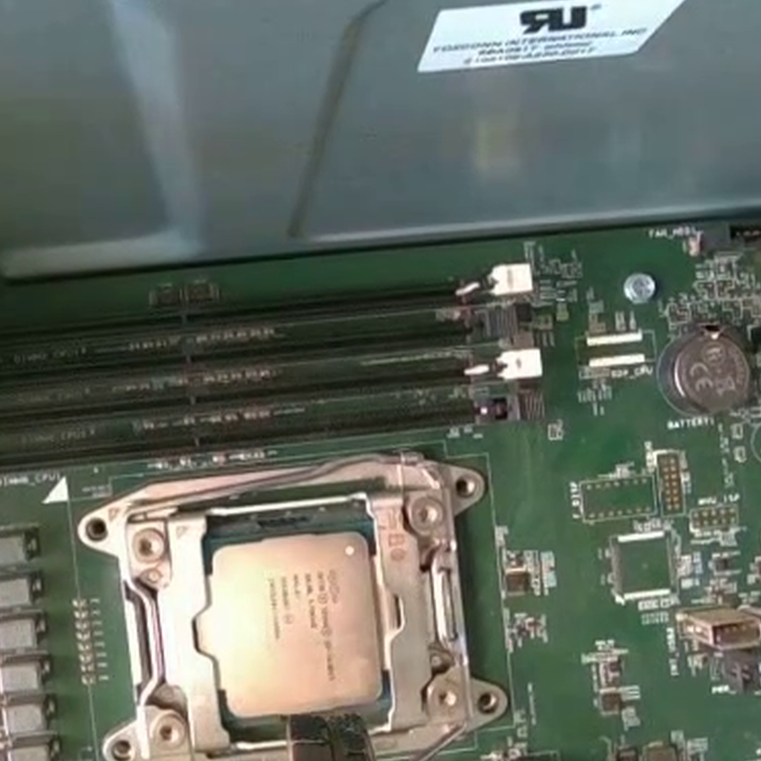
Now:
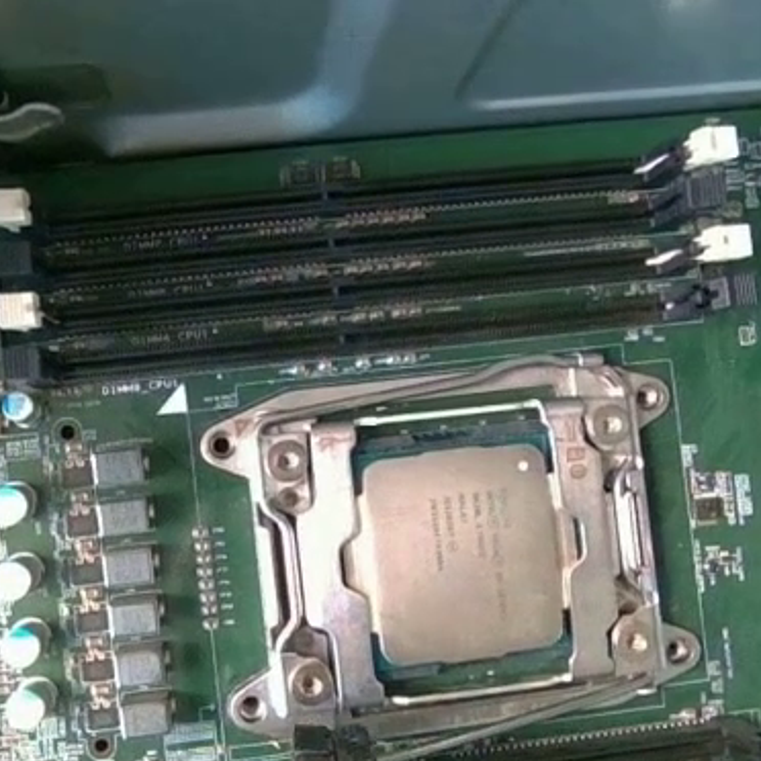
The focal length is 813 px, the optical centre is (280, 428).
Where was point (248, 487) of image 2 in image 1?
[118, 566]
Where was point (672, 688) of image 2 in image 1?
[483, 733]
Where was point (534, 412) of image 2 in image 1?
[362, 503]
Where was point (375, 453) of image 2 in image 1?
[226, 537]
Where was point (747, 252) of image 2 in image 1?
[537, 372]
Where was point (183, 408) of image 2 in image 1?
[65, 497]
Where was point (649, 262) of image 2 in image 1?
[466, 372]
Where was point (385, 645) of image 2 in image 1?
[231, 700]
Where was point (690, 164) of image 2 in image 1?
[495, 293]
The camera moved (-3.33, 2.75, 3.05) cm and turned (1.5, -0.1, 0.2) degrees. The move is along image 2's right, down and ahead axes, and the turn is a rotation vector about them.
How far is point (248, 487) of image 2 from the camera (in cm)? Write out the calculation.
Match in image 1: (118, 566)
Lens distortion: small
Corrected for the turn = (118, 566) rotated by (-1.5, 0.1, -0.2) degrees = (119, 589)
Parallax in x = 119 - 248 = -129 px
Pixels from centre = 119 - 280 = -161 px
Depth = (focal length * move right - pixels from centre * move ahead) / parallax = (813 * (-3.33) - (-161) * 3.05) / (-129) = (-2707.29 - (-491.05)) / (-129) = -2216.24 / (-129) = 17.2 cm
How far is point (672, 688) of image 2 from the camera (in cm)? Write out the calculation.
Match in image 1: (483, 733)
Lens distortion: small
Corrected for the turn = (483, 733) rotated by (-1.5, 0.1, -0.2) degrees = (488, 757)
Parallax in x = 488 - 672 = -184 px
Pixels from centre = 488 - 280 = 208 px
Depth = (focal length * move right - pixels from centre * move ahead) / parallax = (813 * (-3.33) - 208 * 3.05) / (-184) = (-2707.29 - 634.4) / (-184) = -3341.69 / (-184) = 18.2 cm
